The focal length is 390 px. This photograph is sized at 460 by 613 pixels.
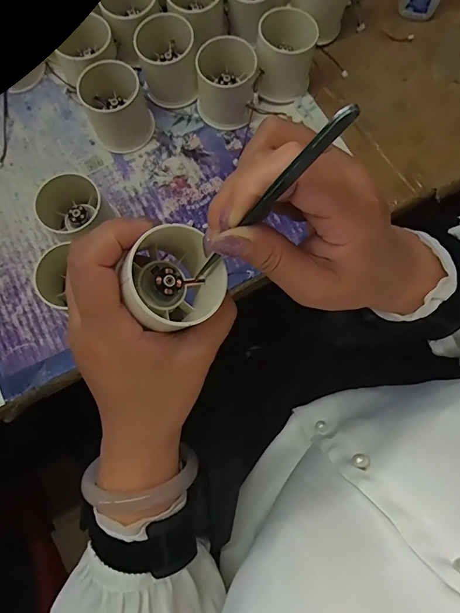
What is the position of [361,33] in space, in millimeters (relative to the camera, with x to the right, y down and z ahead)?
(129, -268, 384)

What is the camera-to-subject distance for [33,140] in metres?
0.367

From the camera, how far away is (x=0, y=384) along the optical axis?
0.315 m

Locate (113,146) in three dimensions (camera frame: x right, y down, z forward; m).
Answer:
(-0.106, -0.146, 0.358)

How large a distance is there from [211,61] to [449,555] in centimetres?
39.3

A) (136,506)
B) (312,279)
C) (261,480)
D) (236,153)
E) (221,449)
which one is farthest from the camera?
(236,153)

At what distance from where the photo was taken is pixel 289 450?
32.0 cm

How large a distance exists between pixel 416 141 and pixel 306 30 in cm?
13.8

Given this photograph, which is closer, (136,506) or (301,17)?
(136,506)

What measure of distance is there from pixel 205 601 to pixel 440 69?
0.487 m

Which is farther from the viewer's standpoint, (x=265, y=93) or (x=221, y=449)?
(x=265, y=93)

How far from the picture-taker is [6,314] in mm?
328

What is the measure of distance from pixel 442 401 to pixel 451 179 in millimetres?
220

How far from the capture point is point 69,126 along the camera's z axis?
37.0cm

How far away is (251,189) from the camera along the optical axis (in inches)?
6.11

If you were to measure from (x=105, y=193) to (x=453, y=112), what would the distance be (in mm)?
331

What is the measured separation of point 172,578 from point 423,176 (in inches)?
14.39

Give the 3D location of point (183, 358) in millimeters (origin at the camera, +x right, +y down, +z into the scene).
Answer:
(-25, 28, 212)

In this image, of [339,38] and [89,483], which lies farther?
[339,38]

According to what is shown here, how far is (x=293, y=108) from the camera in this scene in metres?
0.370

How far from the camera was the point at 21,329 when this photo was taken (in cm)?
32.5

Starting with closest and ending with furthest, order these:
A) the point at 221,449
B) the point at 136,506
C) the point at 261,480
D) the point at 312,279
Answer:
the point at 312,279 → the point at 136,506 → the point at 221,449 → the point at 261,480

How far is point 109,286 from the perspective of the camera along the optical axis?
183mm
